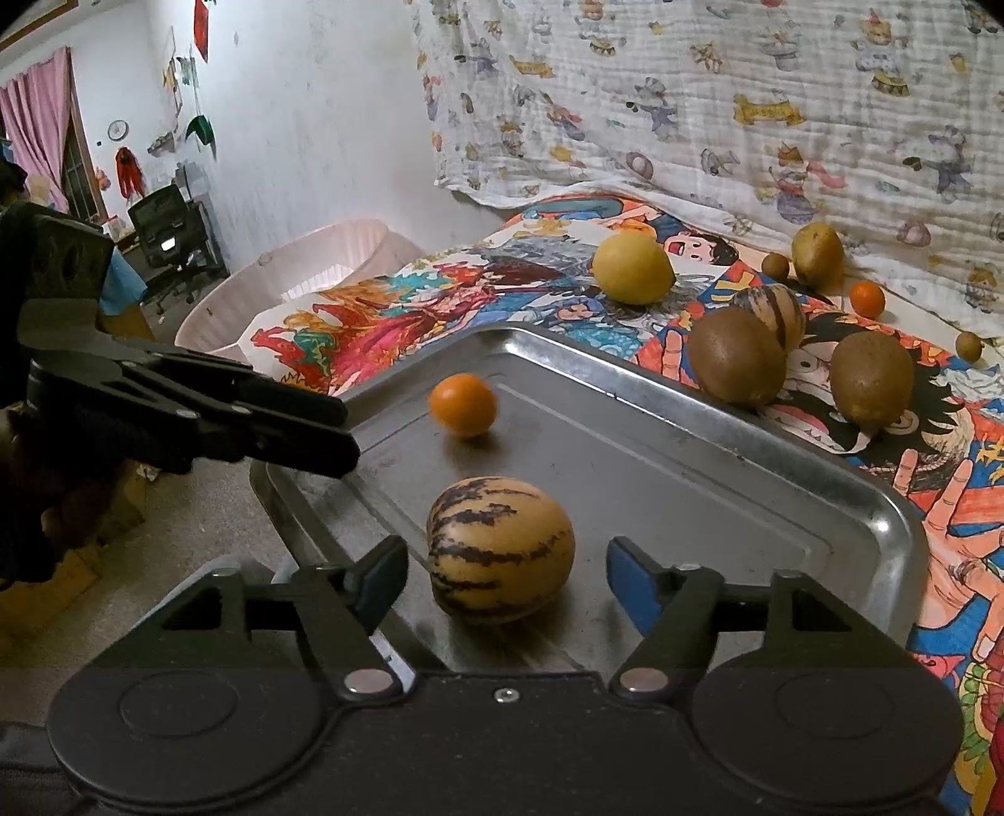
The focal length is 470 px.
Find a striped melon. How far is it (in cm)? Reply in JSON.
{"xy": [500, 548], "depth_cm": 12.5}
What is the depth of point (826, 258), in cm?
32.1
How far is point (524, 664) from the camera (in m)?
0.153
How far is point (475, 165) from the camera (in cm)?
65.1
